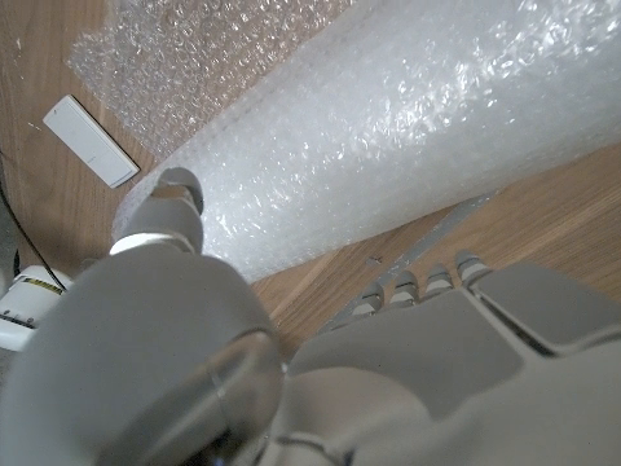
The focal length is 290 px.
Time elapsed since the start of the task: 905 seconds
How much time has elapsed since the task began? A total of 905 seconds has elapsed since the task began.
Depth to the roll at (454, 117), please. 138 millimeters
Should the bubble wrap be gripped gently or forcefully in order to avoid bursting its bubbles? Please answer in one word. Gently
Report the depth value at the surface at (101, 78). 302 millimeters
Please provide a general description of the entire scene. A grey robotic hand is positioned over a wooden surface, beside a large roll of clear bubble wrap with a loose section spread out behind it. A flat white rectangular object lies on the surface to the left. A dark cable and part of a white device are visible at the left edge.
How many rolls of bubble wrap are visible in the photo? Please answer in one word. One
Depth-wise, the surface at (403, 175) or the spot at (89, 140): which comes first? the surface at (403, 175)
